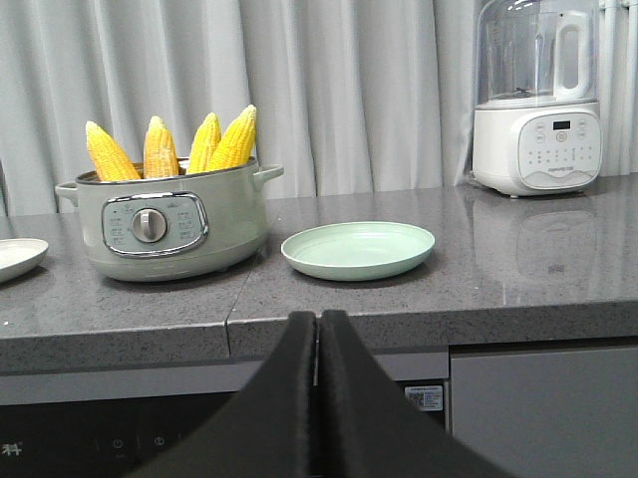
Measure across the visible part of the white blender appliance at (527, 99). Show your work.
Actual size ≈ 23.8 cm
Endpoints: (475, 99), (597, 99)
Size in pixels = 597 - 475 = 122 px
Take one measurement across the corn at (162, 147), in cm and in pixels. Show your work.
Actual size ≈ 4.5 cm
Endpoints: (144, 147), (174, 147)
Size in pixels = 174 - 144 = 30 px
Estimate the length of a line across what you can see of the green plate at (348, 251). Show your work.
Actual size ≈ 19.1 cm
Endpoints: (280, 251), (432, 251)
Size in pixels = 432 - 280 = 152 px
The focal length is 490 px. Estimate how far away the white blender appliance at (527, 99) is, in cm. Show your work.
Distance from the camera = focal length × actual size / size in pixels = 490 × 23.8 / 122 = 95.6 cm
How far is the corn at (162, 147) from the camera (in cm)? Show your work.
Distance from the camera = focal length × actual size / size in pixels = 490 × 4.5 / 30 = 73.5 cm
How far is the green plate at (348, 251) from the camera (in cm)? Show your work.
Distance from the camera = focal length × actual size / size in pixels = 490 × 19.1 / 152 = 61.6 cm
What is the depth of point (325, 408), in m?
0.098
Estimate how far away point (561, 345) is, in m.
0.514
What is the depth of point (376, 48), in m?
1.063
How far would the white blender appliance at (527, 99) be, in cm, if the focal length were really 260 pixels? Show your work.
Distance from the camera = focal length × actual size / size in pixels = 260 × 23.8 / 122 = 50.7 cm
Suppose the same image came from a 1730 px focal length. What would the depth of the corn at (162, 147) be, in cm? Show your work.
Distance from the camera = focal length × actual size / size in pixels = 1730 × 4.5 / 30 = 259.5 cm
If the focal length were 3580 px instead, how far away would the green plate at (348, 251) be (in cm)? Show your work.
Distance from the camera = focal length × actual size / size in pixels = 3580 × 19.1 / 152 = 449.9 cm
